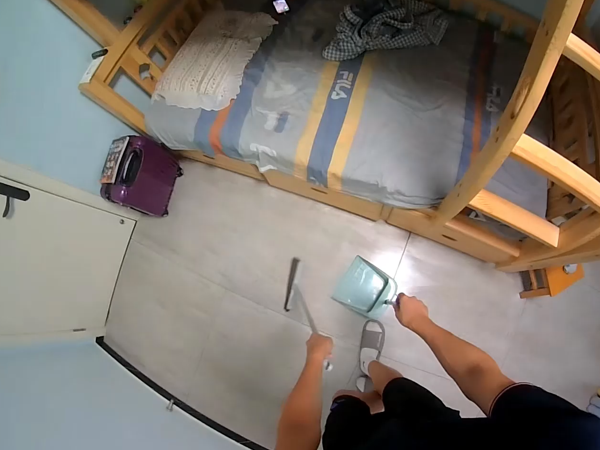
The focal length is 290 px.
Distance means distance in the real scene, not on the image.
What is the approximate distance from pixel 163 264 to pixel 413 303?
4.717 ft

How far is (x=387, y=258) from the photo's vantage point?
138.2cm

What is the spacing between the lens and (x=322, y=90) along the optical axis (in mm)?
1174

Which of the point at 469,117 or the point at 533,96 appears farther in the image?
the point at 469,117

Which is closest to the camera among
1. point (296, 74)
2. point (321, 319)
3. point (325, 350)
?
point (325, 350)

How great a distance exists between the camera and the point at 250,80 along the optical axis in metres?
1.25

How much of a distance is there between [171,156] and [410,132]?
4.724 ft

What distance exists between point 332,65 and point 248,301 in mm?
1229

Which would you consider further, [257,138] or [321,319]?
[321,319]

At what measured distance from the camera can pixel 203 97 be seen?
49.54 inches

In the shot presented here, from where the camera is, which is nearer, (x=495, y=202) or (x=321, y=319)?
(x=495, y=202)

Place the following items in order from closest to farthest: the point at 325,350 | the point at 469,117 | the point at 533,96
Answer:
1. the point at 533,96
2. the point at 325,350
3. the point at 469,117

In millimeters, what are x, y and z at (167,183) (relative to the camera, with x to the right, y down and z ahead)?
(-818, -267, 1690)

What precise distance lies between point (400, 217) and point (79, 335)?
2.02 meters

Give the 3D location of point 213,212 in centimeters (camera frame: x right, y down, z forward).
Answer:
(-47.8, -7.4, 157.1)

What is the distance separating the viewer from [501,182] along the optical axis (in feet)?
3.21

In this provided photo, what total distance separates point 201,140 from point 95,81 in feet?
1.98

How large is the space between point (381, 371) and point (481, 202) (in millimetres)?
734

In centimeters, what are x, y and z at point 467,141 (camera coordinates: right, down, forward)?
(65.6, -34.0, 98.8)

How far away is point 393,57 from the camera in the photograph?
1.16m

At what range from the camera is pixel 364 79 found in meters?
1.16

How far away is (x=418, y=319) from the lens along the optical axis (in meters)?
0.60

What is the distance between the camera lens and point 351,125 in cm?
111.8
